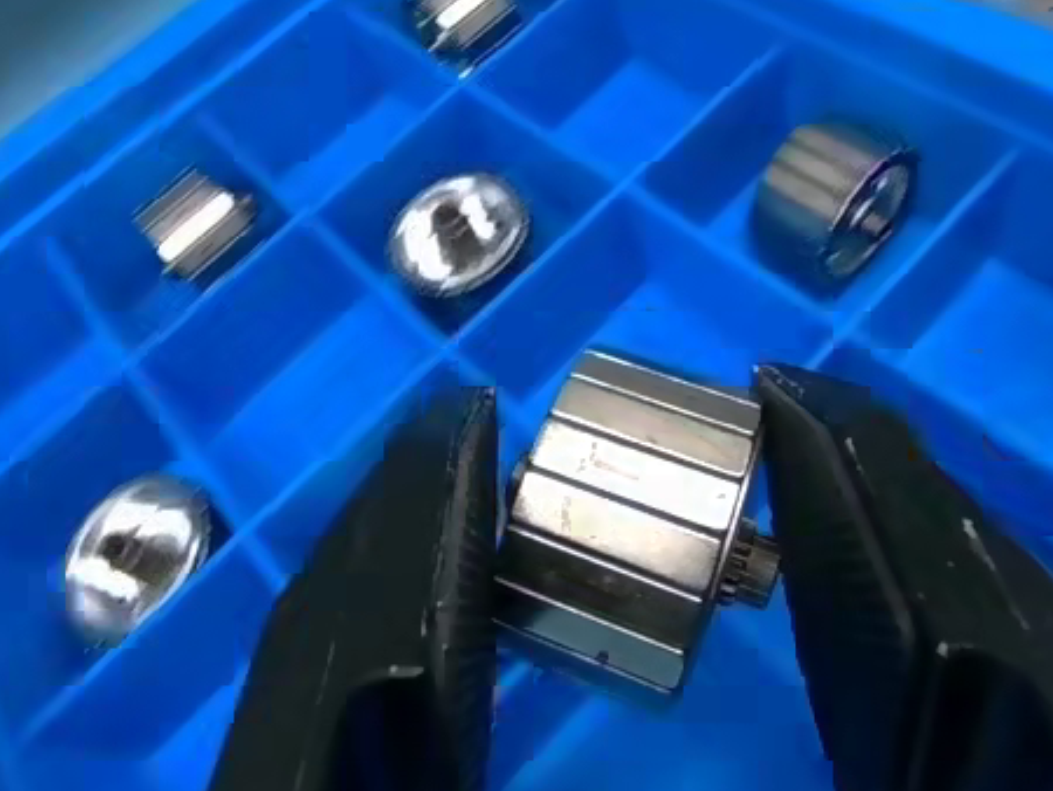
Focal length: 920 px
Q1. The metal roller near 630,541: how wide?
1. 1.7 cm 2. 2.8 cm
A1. 2. 2.8 cm

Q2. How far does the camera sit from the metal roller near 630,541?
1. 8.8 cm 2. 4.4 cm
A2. 1. 8.8 cm

